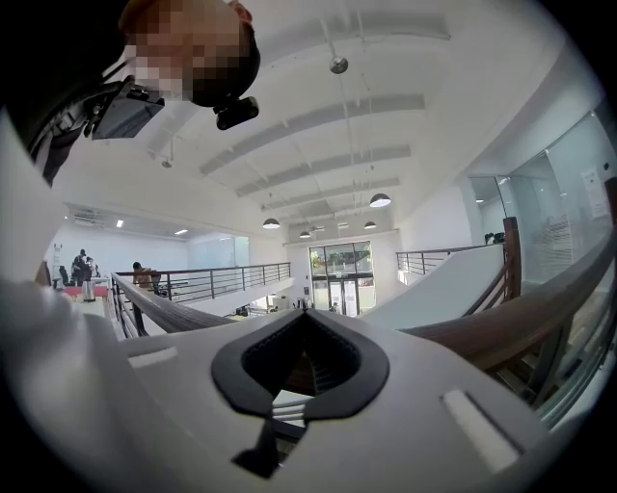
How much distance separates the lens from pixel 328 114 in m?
1.905

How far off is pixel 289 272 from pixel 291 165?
5076 mm

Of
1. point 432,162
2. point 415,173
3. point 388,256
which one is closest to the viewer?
point 432,162

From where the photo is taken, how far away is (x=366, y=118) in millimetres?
1945

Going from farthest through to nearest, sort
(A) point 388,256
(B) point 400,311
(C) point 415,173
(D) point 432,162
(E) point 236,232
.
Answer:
(A) point 388,256 → (E) point 236,232 → (C) point 415,173 → (D) point 432,162 → (B) point 400,311

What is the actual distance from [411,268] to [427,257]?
1.358 m

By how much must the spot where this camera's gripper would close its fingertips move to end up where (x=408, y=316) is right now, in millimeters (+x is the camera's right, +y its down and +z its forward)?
(925, 620, 993)

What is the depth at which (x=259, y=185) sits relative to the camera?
3.753 meters

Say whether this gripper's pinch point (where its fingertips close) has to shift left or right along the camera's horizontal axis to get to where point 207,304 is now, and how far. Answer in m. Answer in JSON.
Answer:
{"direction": "left", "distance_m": 2.240}

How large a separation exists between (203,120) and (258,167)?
1.614m

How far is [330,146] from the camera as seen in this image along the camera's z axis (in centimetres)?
268.0

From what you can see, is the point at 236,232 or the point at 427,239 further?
the point at 236,232

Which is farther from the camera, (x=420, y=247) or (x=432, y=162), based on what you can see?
(x=420, y=247)

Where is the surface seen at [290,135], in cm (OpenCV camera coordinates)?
(-28.3, -183.1, 217.0)

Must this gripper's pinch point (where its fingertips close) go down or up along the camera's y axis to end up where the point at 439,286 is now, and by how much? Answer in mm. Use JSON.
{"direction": "down", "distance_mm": 348}

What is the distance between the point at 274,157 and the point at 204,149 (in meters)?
1.455

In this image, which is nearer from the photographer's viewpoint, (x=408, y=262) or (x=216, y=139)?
(x=216, y=139)

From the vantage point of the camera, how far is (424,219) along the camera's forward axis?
116.90 inches

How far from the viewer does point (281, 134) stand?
2.194 m

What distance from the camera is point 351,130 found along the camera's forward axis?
223.8cm

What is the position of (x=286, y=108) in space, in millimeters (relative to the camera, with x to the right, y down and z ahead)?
(-312, -2053, 1768)

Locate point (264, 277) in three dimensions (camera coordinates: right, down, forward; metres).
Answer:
(-1.571, 1.302, 5.208)

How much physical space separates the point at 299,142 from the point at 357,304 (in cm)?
653.1

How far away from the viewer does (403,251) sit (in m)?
5.044

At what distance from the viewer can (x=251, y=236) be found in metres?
4.750

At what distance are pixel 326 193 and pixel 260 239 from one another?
112.90 inches

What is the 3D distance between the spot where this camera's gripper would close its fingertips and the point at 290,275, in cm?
714.0
